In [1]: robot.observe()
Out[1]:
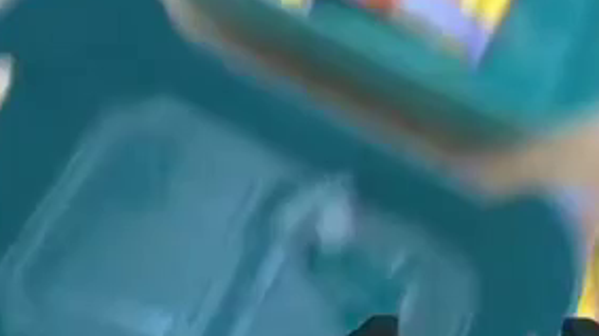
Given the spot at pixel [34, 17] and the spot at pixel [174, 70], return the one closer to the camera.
The spot at pixel [34, 17].
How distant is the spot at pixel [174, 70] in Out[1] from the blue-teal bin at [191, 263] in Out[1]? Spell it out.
Eight centimetres.
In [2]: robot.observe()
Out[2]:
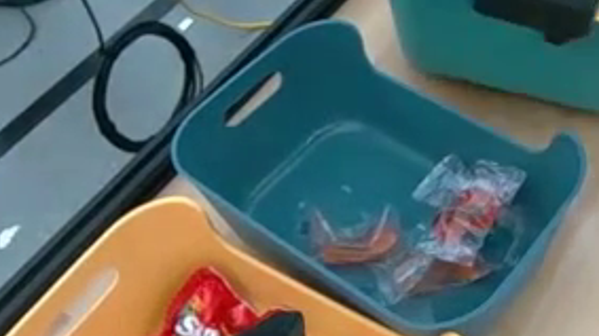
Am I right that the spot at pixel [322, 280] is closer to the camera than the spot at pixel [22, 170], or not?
Yes.
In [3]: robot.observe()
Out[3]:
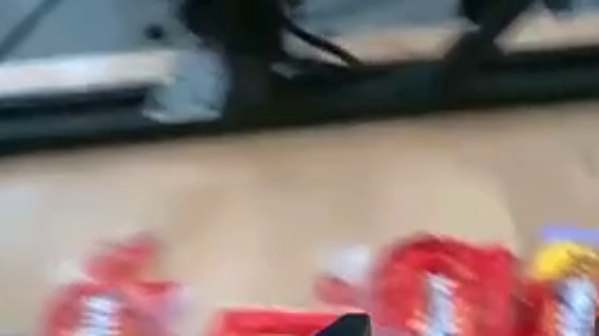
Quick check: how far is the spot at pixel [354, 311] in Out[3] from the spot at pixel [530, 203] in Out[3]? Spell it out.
Fifteen centimetres.
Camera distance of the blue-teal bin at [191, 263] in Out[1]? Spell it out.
Twenty-nine centimetres.
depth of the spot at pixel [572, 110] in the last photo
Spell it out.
Fifty-one centimetres.
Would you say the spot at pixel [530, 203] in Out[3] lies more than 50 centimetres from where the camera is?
No.
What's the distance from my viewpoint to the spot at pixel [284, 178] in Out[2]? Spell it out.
Forty-six centimetres.
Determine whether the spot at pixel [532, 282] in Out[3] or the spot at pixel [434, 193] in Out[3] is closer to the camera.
The spot at pixel [532, 282] in Out[3].
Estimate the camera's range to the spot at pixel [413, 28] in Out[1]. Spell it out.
Thirty-one centimetres.
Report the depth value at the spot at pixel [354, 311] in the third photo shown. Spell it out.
Thirty-six centimetres.
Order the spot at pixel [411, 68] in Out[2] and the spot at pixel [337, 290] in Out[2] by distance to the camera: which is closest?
The spot at pixel [337, 290] in Out[2].
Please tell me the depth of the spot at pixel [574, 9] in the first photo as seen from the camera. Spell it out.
Thirty-two centimetres.
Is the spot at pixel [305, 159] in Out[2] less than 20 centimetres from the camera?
No.
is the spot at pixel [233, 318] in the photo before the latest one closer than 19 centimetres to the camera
No.
